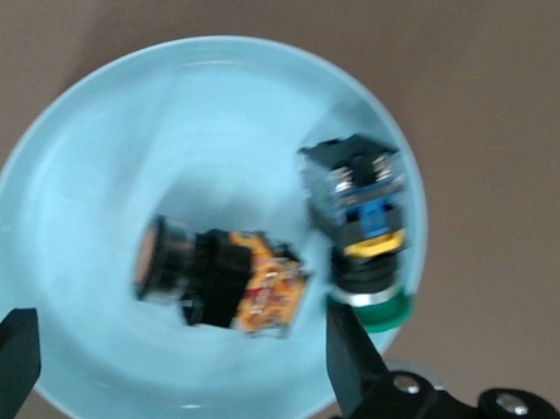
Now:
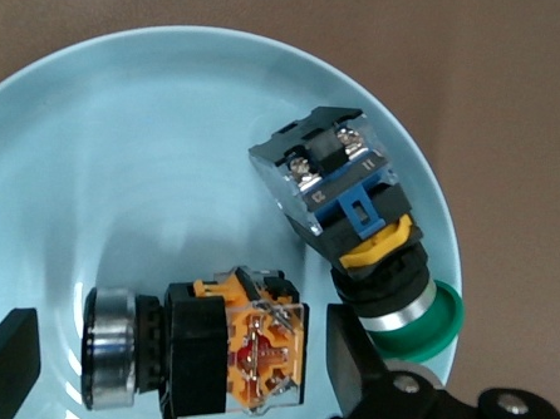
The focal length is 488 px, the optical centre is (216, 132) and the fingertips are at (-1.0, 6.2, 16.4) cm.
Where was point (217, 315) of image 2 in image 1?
[247, 260]
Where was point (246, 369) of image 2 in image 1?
[256, 304]
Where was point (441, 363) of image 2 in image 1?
[385, 337]
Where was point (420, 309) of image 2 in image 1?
[384, 297]
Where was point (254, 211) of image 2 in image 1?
[286, 192]
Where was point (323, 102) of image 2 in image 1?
[364, 129]
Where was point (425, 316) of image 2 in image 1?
[385, 303]
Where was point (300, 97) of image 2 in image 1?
[347, 120]
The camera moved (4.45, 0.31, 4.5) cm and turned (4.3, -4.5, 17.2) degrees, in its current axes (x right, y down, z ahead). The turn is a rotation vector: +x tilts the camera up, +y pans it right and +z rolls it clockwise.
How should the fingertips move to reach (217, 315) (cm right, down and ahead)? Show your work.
Match in image 1: (247, 260)
Lens distortion: small
Corrected for the turn = (247, 260) rotated by (-4.3, 4.5, -17.2) degrees = (330, 280)
Parallax in x = 330 - 217 = 113 px
Pixels from centre = 330 - 216 = 114 px
Depth = (focal length · move right - pixels from centre · move ahead) / parallax = (488 · 4.45 - 114 · 4.5) / 113 = (2171.6 - 513) / 113 = 1658.6 / 113 = 14.7 cm
Right of the camera = (x - centre x) · depth / focal length = (217 - 216) · 14.7 / 488 = 0.0 cm
Down from the camera = (y - centre y) · depth / focal length = (315 - 132) · 14.7 / 488 = 5.5 cm
From the fingertips = (right, down, depth) - fingertips = (0.0, 5.5, 14.7) - (-1.0, 6.2, 16.4) = (1.0, -0.7, -1.7) cm
Between the fingers? yes
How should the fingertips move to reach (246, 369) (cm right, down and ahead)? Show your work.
Match in image 1: (256, 304)
Lens distortion: small
Corrected for the turn = (256, 304) rotated by (-4.3, 4.5, -17.2) degrees = (353, 322)
Parallax in x = 353 - 246 = 107 px
Pixels from centre = 353 - 216 = 137 px
Depth = (focal length · move right - pixels from centre · move ahead) / parallax = (488 · 4.45 - 137 · 4.5) / 107 = (2171.6 - 616.5) / 107 = 1555.1 / 107 = 14.5 cm
Right of the camera = (x - centre x) · depth / focal length = (246 - 216) · 14.5 / 488 = 0.9 cm
Down from the camera = (y - centre y) · depth / focal length = (369 - 132) · 14.5 / 488 = 7.0 cm
From the fingertips = (right, down, depth) - fingertips = (0.9, 7.0, 14.5) - (-1.0, 6.2, 16.4) = (1.9, 0.8, -1.9) cm
Between the fingers? yes
